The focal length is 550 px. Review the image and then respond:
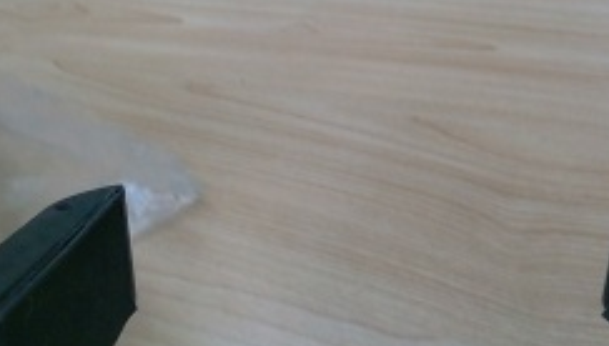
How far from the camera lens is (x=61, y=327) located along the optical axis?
0.238ft

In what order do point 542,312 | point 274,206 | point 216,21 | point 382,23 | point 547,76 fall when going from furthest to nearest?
point 216,21 > point 382,23 > point 547,76 > point 274,206 > point 542,312

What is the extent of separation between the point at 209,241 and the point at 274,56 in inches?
4.49

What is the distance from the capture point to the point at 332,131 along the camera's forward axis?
23.7 cm

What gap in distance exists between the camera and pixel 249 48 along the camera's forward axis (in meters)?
0.288

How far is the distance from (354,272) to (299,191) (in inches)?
1.71

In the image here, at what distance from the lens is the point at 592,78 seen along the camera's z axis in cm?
23.2

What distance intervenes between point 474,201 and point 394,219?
0.030 meters

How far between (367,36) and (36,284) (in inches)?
9.32

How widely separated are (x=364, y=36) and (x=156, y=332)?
0.576 feet

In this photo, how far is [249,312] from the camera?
18.5 cm

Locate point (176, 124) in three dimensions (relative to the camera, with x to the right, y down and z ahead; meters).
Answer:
(-0.060, -0.023, 0.257)

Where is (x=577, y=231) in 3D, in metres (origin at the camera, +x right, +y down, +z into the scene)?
(0.094, 0.020, 0.184)

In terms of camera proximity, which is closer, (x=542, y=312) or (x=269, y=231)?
(x=542, y=312)

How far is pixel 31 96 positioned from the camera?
285 millimetres

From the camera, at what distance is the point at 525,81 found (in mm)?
238

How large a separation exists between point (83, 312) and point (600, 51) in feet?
0.804

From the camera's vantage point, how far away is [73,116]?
27.1cm

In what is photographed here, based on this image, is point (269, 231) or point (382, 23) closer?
point (269, 231)

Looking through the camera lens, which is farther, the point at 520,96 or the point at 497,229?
the point at 520,96

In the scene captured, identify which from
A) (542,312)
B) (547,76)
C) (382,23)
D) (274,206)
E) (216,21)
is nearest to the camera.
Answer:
(542,312)

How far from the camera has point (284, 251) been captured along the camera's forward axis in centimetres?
19.9

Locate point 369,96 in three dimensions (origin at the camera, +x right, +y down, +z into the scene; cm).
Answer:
(3.0, -3.5, 24.7)
